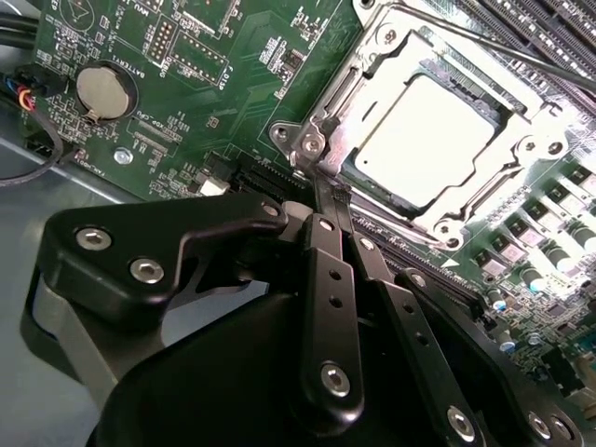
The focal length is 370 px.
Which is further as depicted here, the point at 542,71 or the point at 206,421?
the point at 542,71

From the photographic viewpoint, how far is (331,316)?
0.078 metres

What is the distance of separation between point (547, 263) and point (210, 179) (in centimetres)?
16.0

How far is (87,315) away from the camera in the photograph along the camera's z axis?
0.226 feet

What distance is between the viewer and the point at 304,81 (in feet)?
0.455

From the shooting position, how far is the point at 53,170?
15.6cm

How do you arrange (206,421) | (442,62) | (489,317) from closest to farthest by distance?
(206,421) → (442,62) → (489,317)

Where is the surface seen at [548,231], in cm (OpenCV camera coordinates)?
(11.3, 0.4, 16.3)

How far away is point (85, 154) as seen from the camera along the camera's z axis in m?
0.160

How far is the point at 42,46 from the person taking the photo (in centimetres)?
13.8

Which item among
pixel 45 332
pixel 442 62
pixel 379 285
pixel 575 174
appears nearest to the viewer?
pixel 45 332

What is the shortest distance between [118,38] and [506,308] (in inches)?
8.42

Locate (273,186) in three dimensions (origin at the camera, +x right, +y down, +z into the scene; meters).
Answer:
(-0.010, -0.015, 0.157)

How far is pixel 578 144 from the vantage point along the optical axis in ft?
0.473

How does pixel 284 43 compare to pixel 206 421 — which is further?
pixel 284 43

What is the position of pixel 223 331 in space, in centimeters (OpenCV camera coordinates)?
(-1.4, 2.2, 7.3)

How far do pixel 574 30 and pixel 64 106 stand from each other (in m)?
0.191

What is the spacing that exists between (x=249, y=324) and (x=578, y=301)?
190 millimetres

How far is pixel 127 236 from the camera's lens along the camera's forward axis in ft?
0.250

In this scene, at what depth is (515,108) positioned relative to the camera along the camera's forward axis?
0.441ft

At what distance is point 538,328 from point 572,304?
0.021 m

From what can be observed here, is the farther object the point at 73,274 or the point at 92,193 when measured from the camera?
the point at 92,193

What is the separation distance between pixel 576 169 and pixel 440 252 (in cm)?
6.5
